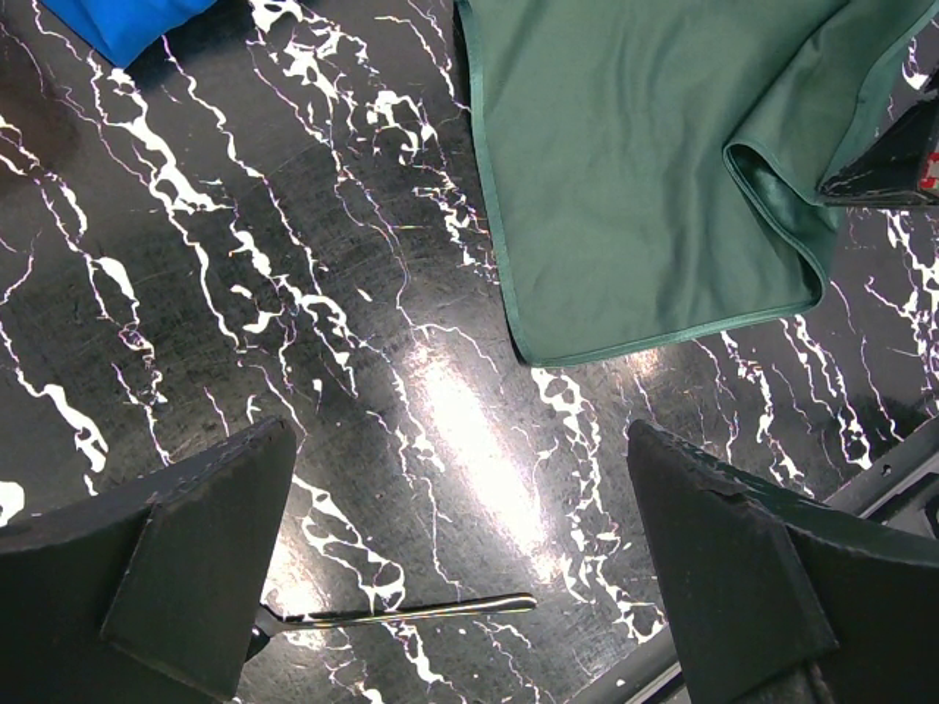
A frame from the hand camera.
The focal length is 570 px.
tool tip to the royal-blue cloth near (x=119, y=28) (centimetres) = 28.7
